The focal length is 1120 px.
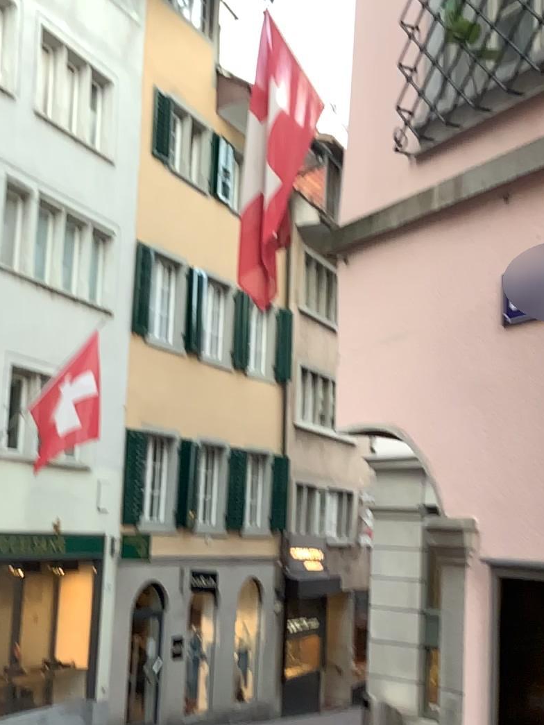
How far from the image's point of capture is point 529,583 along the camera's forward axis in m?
4.17

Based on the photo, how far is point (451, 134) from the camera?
4.88 metres

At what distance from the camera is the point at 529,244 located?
174 inches

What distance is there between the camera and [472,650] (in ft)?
14.6
